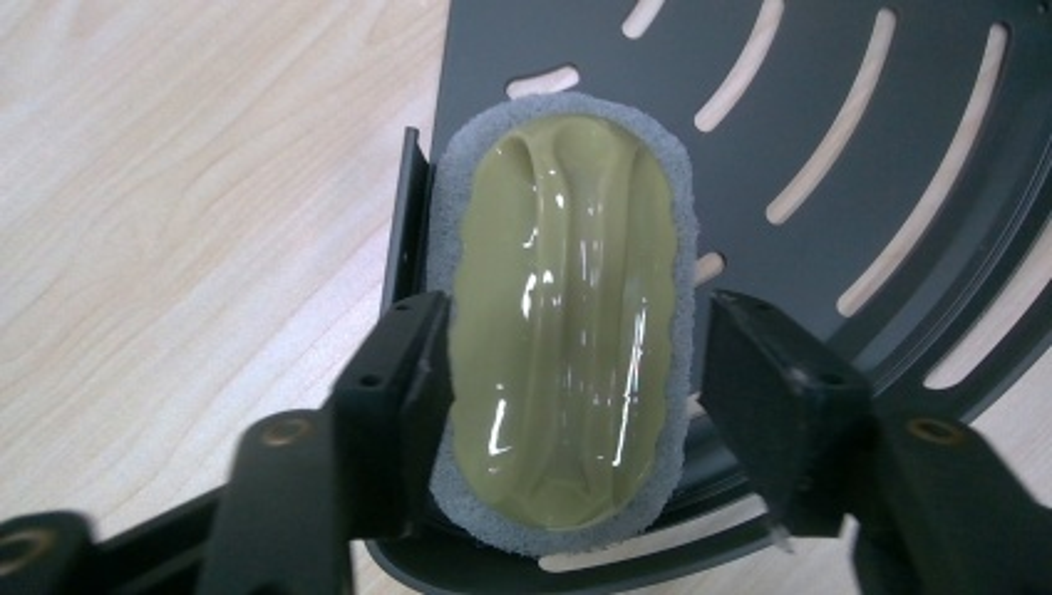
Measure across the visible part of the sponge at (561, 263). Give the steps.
True size ≈ 13.4 cm
Edges: (561, 92), (561, 551)
Apparent size = 551 - 92 = 459 px
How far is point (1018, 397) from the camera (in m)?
0.189
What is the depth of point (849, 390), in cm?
7.0
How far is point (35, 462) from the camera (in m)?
0.175
